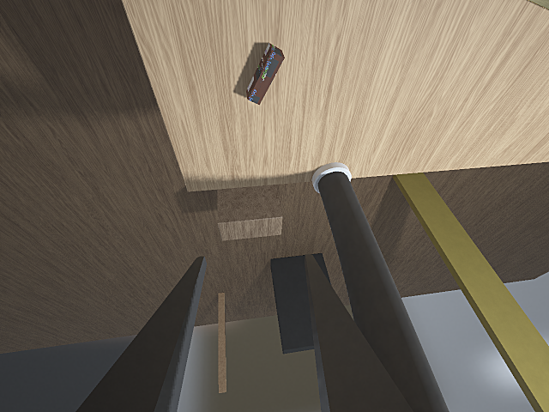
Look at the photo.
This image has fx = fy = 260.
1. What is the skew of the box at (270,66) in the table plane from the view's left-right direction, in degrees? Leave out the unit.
60
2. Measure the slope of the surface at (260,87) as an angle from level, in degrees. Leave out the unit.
1
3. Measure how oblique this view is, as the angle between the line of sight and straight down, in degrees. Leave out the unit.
52
